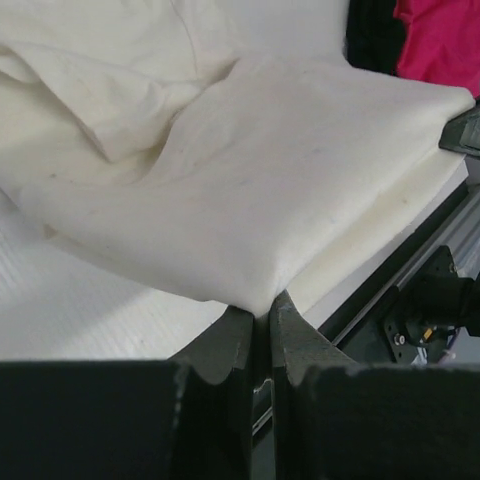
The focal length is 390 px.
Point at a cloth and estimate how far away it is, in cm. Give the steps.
Location: (377, 35)
Edges: (346, 37), (405, 37)
Size in pixels = 405 − 346 = 59 px
Real size ≈ 6.7 cm
Depth = focal length × real size ÷ size in pixels = 390 × 6.7 ÷ 59 = 44.3 cm
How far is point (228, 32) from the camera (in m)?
0.35
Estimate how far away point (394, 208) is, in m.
0.21
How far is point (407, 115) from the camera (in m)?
0.22
